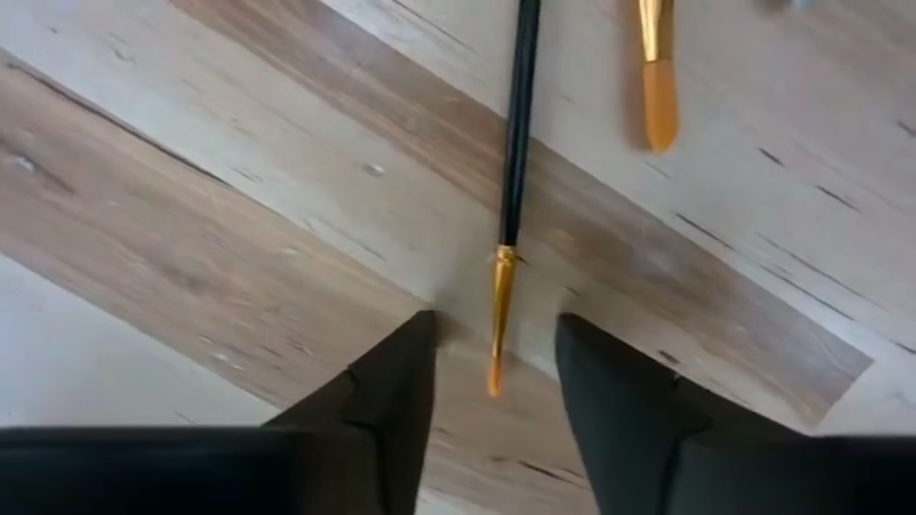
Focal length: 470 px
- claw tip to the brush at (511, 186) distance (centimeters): 4.3
